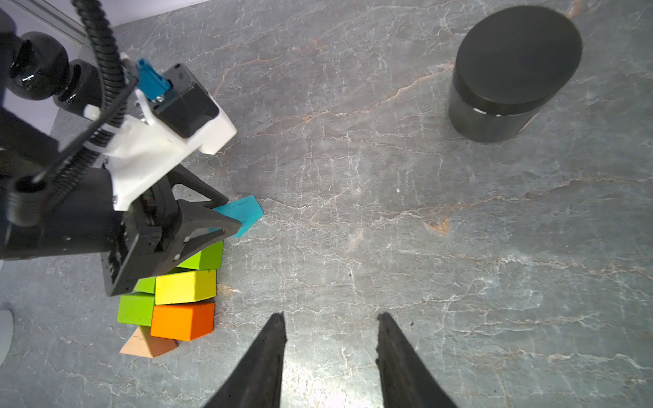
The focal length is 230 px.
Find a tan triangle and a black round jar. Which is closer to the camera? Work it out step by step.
Tan triangle: pixel (145, 344), depth ≈ 25.1 cm
Black round jar: pixel (509, 73), depth ≈ 15.3 cm
Depths: 15.3 < 25.1
Answer: black round jar
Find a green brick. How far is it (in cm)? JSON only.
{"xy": [206, 257], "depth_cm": 25.6}
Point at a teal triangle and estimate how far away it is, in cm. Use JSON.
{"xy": [245, 211], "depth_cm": 25.0}
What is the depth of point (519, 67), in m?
0.151
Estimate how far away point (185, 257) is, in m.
0.182
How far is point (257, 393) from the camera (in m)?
0.063
